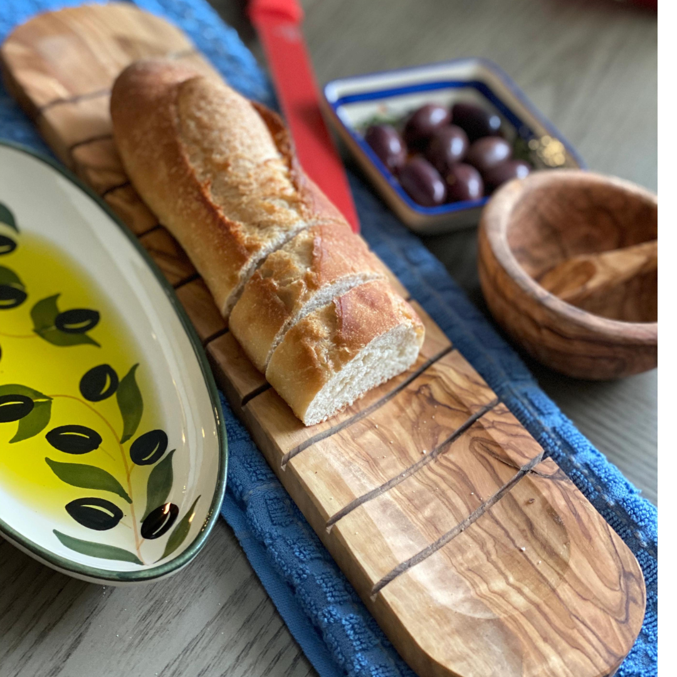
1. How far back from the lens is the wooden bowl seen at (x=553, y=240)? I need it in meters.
0.539 m
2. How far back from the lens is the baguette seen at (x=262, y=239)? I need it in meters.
0.458 m
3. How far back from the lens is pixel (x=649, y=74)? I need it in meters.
0.706 m
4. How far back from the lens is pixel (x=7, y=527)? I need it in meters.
0.381 m
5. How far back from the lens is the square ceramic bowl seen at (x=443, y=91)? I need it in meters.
0.619 m
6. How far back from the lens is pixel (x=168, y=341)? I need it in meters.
0.461 m
